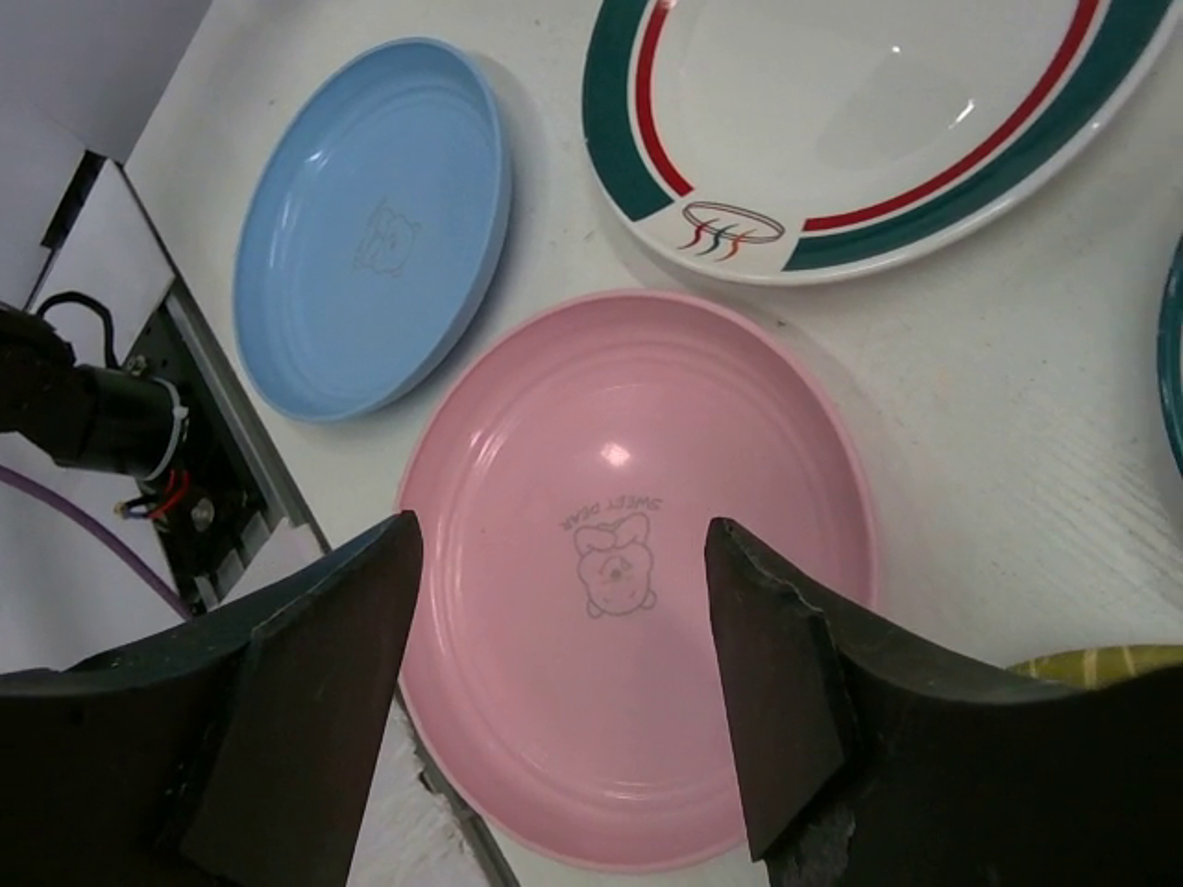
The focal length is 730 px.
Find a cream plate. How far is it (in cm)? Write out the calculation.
Location: (779, 139)
Endpoints: (588, 142), (1087, 142)
Apparent size = 1087 - 588 = 499 px
True size: about 17.1 cm
Depth = focal length * true size / apparent size = 730 * 17.1 / 499 = 25.0 cm
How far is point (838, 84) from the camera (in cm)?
25.6
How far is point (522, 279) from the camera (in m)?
0.327
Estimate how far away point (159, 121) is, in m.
0.567
